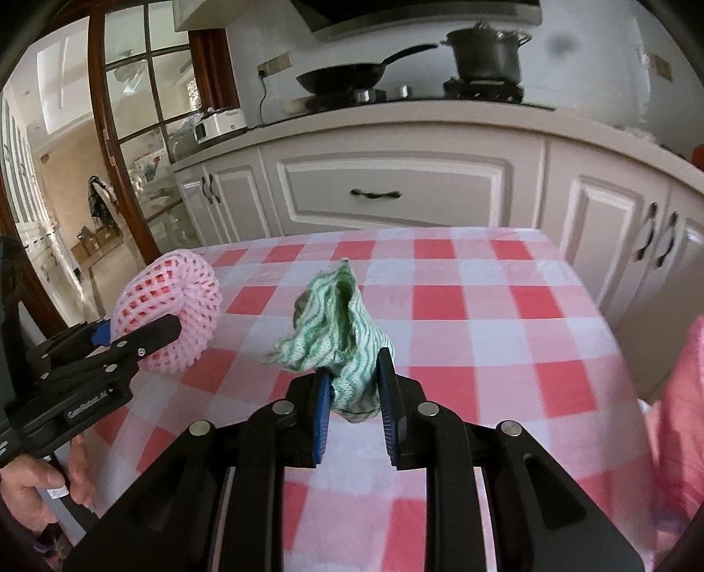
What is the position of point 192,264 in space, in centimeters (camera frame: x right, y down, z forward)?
(-12.2, -1.9, 17.8)

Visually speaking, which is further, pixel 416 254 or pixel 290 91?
pixel 290 91

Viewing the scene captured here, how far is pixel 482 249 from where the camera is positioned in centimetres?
34.4

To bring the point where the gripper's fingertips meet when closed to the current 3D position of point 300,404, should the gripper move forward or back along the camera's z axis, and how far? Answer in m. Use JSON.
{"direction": "back", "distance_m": 0.048}

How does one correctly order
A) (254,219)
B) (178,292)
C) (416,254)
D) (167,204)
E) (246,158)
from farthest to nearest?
(167,204) > (254,219) > (246,158) > (416,254) > (178,292)

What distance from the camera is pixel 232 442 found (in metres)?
0.064

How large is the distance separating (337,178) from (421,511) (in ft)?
2.182

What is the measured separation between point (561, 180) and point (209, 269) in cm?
55.3

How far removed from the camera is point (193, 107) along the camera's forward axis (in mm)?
1151

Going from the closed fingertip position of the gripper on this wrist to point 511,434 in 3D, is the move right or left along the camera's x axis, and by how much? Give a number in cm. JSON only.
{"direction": "right", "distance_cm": 4.2}

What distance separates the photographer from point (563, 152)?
0.324 m

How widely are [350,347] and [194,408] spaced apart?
20.5 cm

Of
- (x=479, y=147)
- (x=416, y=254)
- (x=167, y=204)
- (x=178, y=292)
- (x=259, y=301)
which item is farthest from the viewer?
(x=167, y=204)

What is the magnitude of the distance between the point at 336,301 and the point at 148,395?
10.74 inches

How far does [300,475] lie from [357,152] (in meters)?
0.603

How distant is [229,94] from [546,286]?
1.812 m

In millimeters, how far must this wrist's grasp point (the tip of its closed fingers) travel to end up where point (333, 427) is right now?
89

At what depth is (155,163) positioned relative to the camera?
43.18 inches

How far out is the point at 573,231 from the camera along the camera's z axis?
396 millimetres

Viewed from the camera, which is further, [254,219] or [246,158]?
[254,219]

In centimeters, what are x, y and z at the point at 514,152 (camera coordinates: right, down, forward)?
(29.2, -25.1, 38.3)

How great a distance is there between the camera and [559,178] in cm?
35.8

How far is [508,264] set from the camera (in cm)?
31.0

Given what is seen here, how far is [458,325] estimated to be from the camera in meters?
0.247

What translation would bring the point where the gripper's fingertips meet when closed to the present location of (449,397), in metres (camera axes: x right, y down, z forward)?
(0.073, 0.046, 0.061)

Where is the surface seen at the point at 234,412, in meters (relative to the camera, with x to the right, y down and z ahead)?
(-0.105, 0.106, 0.204)

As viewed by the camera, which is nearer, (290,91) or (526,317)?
(526,317)
